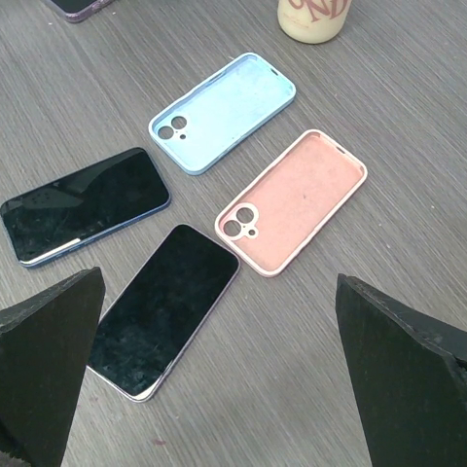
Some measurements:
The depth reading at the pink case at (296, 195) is 15.8 inches.
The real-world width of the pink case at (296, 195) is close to 3.0 inches.
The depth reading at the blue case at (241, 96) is 17.4 inches.
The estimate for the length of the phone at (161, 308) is 5.7 inches.
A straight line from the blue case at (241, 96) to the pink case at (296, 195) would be 4.9 inches long.
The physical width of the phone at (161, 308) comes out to 2.8 inches.
